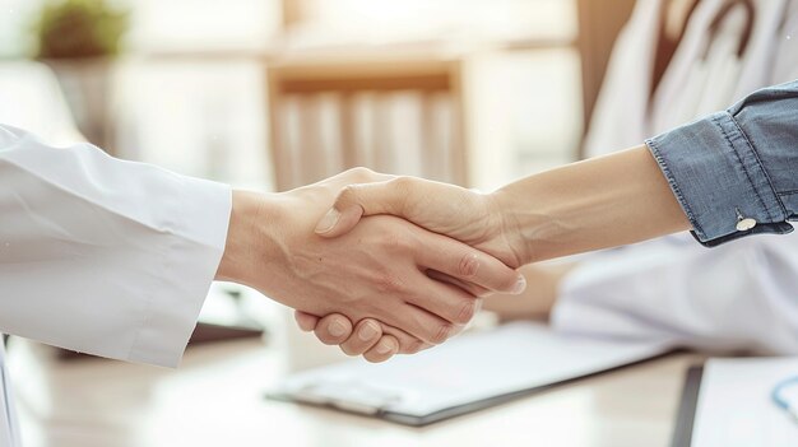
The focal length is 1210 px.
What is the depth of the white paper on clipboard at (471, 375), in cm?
115.5
